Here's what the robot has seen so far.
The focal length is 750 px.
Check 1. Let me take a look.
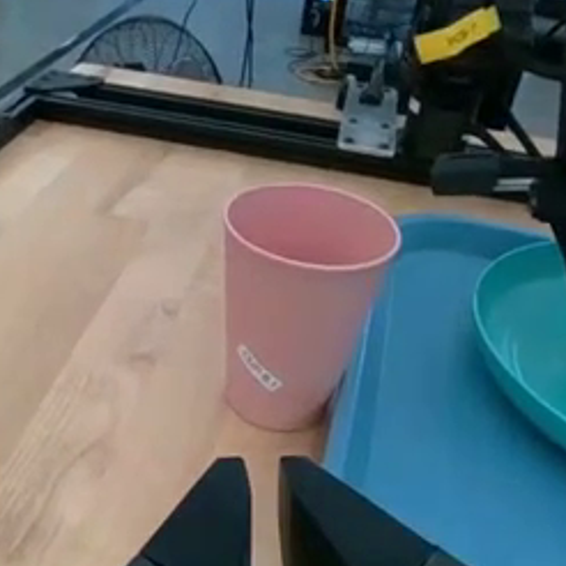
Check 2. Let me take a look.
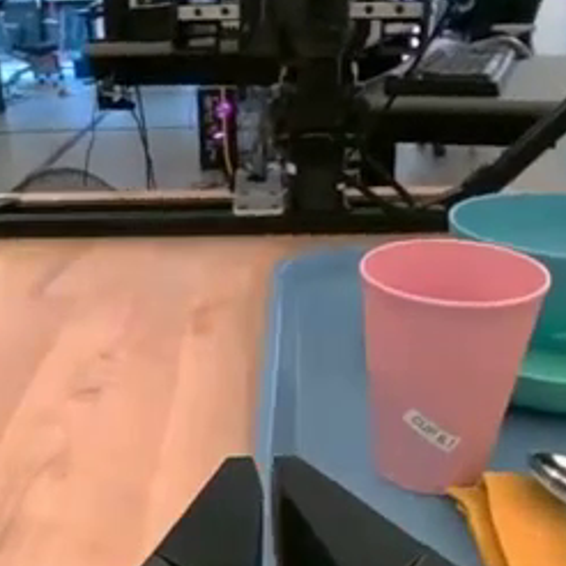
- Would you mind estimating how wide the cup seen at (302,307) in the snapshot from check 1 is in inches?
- approx. 2.6 inches
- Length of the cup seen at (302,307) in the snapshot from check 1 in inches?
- approx. 4.7 inches
